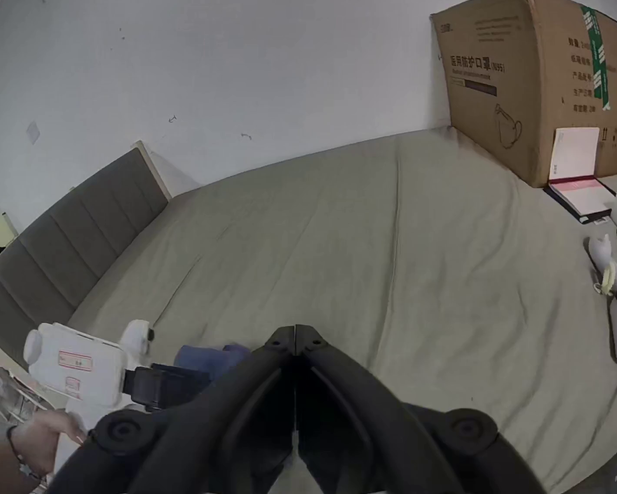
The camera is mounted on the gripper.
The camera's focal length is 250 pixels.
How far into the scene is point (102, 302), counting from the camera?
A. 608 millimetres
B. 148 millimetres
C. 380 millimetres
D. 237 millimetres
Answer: A.
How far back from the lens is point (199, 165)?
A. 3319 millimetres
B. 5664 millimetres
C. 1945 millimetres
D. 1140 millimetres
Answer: D.
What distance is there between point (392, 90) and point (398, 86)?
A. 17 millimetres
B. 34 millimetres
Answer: B.
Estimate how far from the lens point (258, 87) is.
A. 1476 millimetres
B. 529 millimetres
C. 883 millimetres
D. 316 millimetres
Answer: C.
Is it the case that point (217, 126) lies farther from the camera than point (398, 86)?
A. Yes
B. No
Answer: A.
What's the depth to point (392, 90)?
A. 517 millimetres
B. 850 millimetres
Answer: B.
